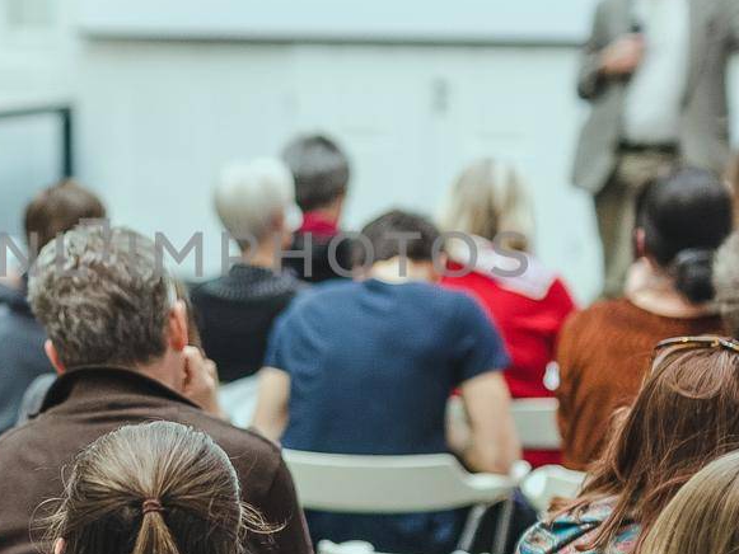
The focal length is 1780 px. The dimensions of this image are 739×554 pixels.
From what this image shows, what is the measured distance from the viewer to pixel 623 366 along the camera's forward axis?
132 inches

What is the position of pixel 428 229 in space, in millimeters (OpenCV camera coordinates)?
(129, -107, 3990)

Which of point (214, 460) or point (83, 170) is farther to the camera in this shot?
point (83, 170)

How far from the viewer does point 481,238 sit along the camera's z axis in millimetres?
4763

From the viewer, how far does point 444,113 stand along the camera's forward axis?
8236mm

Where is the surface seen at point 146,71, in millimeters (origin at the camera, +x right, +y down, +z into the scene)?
(-1112, -1027, 8831)

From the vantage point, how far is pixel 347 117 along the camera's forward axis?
8421mm

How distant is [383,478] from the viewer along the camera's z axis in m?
3.50

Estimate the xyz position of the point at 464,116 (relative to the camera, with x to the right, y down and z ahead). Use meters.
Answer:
(0.43, -0.74, 8.21)

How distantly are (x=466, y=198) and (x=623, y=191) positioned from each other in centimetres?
181

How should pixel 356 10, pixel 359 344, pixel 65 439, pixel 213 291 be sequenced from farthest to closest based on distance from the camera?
1. pixel 356 10
2. pixel 213 291
3. pixel 359 344
4. pixel 65 439

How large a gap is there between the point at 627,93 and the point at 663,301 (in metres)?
3.06

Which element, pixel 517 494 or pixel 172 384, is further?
pixel 517 494

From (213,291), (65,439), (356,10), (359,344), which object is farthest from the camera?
(356,10)

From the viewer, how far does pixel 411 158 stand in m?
8.32

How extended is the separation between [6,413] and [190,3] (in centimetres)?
502

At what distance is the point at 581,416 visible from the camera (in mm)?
3398

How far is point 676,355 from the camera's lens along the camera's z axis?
2.26 m

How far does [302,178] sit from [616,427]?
2608 millimetres

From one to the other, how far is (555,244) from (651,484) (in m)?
6.01

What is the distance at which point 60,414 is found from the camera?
257cm

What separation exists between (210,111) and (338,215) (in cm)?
390

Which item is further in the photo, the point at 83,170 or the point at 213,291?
the point at 83,170
